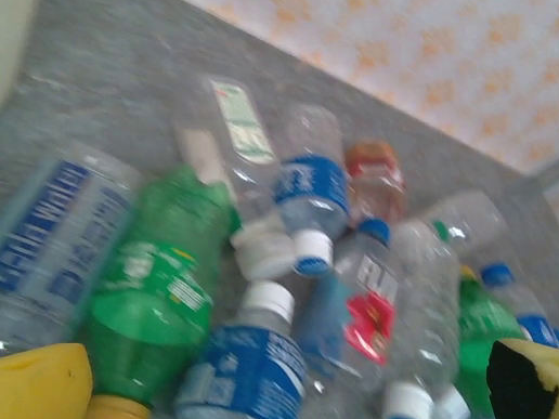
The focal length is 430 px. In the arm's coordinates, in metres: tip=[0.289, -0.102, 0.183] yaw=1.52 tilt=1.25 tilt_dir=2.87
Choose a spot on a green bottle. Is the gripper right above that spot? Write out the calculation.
Green bottle: pixel (151, 290)
Where the gripper would land: below the image
Gap right in the image ~ -0.007 m
Gap up in the image ~ 0.070 m
Image right, in the arm's axes = (cos(yaw), sin(yaw)) = (cos(1.52), sin(1.52)) = (0.051, 0.999)
Image up, in the arm's axes = (-sin(yaw), cos(yaw)) = (-0.999, 0.051)
Move = gap right * image right + gap up * image up = -0.007 * (0.051, 0.999) + 0.070 * (-0.999, 0.051) = (-0.070, -0.003) m
Target = tip + move = (0.289, -0.102) + (-0.070, -0.003) = (0.219, -0.105) m
Distance to move = sqrt((-0.070)**2 + (-0.003)**2) = 0.070 m
Lined up (within 0.02 m)? 0.070 >= 0.02, so no
